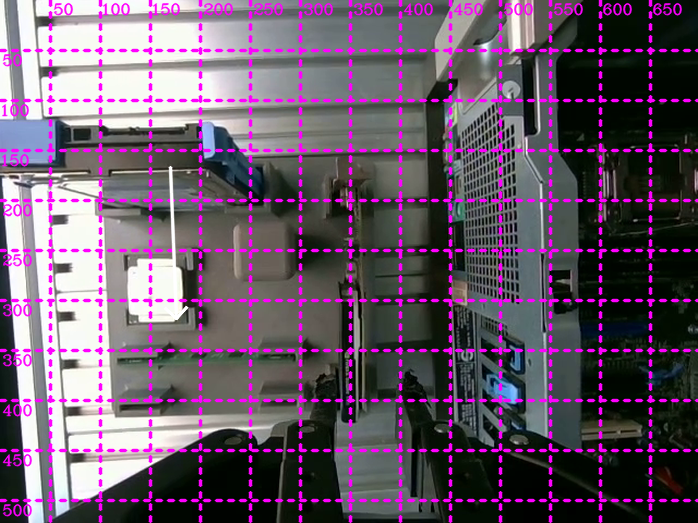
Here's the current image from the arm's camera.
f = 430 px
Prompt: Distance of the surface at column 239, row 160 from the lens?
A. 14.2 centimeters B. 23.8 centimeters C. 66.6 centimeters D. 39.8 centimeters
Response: B

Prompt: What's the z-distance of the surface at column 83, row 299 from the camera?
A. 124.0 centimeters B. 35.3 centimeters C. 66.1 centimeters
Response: B

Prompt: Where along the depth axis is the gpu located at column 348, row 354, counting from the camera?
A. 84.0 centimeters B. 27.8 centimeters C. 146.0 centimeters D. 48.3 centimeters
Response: B

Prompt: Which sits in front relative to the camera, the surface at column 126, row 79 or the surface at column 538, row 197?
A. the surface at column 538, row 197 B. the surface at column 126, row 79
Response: A

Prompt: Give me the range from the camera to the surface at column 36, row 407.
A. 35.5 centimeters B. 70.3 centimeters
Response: A

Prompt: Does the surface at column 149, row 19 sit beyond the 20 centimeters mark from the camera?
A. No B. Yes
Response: B

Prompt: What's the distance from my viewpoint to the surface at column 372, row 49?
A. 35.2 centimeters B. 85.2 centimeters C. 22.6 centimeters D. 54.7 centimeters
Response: A

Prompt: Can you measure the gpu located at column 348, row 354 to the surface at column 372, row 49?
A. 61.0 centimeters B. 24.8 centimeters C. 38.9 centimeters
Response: B

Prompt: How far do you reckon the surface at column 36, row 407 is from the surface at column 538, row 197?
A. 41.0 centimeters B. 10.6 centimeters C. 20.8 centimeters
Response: A

